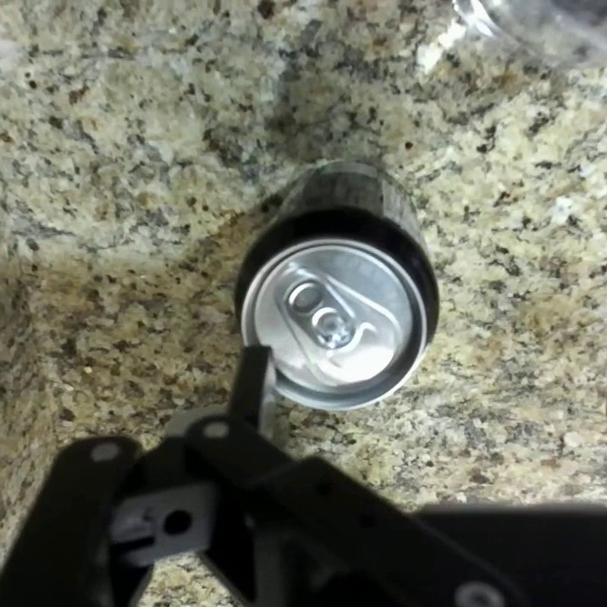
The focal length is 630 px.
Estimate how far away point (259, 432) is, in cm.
12.4
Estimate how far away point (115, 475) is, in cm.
10.0
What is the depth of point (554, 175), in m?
0.28
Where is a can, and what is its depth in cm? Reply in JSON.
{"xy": [338, 286], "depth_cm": 18.0}
